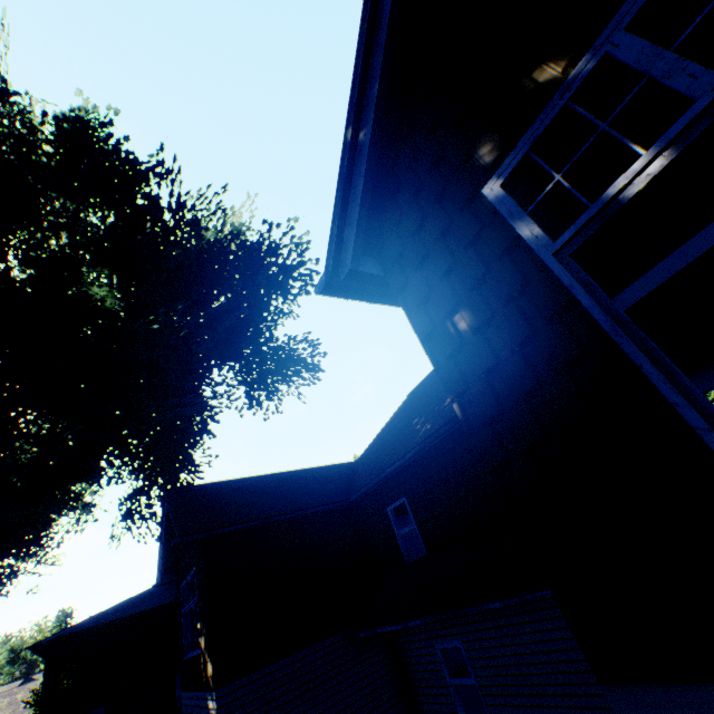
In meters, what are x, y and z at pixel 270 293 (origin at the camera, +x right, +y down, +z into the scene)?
(-4.38, -3.19, 18.08)

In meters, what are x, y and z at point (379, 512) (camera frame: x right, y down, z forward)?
(0.73, 4.98, 11.43)

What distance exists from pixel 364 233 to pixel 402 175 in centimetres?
68

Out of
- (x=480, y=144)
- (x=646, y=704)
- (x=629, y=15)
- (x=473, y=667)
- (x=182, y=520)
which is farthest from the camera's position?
(x=182, y=520)

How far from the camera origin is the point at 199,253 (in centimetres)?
1828

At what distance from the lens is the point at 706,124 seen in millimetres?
1674

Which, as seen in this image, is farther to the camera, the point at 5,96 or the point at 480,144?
the point at 5,96

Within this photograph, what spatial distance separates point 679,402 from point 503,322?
1.04m

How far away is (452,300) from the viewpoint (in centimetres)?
285

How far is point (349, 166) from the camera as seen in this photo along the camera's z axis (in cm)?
335

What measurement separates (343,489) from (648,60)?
1343 cm

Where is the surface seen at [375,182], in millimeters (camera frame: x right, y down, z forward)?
(182, -1726, 3529)

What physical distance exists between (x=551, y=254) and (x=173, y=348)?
69.9 feet

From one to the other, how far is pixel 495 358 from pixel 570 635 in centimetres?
727

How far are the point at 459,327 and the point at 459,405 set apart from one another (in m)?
0.61

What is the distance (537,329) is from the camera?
2.27 meters

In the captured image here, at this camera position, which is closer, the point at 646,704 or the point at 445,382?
the point at 646,704

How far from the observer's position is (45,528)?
2236cm

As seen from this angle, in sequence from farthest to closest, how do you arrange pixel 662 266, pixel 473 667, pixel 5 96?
pixel 5 96 > pixel 473 667 > pixel 662 266

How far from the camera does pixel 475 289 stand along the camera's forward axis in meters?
2.67

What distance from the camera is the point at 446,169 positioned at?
2.96 metres

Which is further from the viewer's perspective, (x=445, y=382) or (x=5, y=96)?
(x=5, y=96)

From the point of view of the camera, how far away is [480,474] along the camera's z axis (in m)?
8.39
